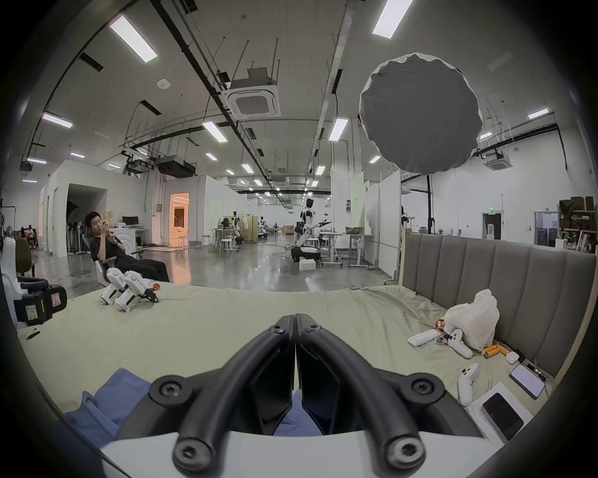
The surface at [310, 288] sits 8.2 feet from the camera.
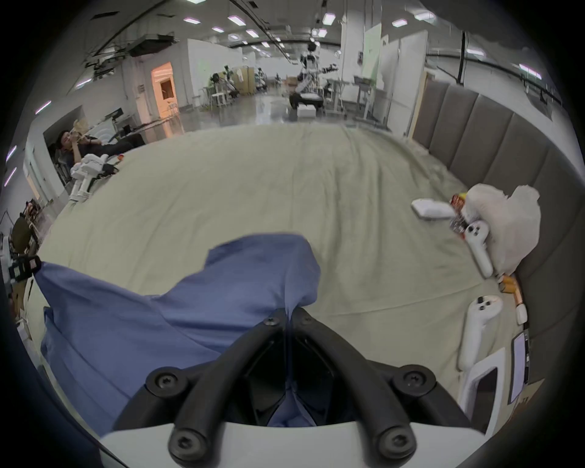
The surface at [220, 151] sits 1.5 feet from the camera.
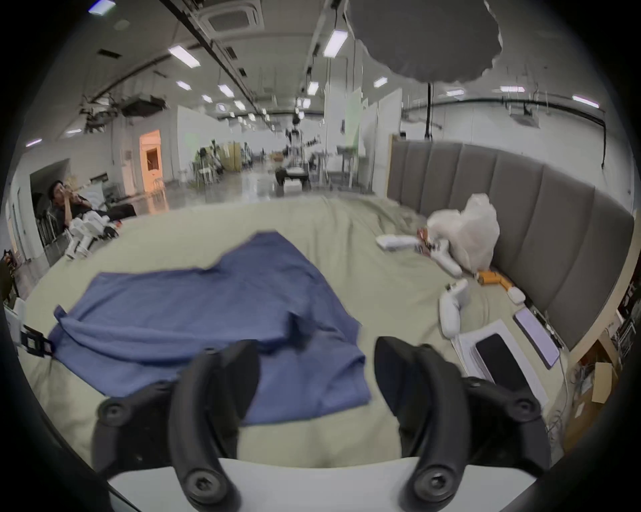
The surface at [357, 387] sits 0.6 feet from the camera.
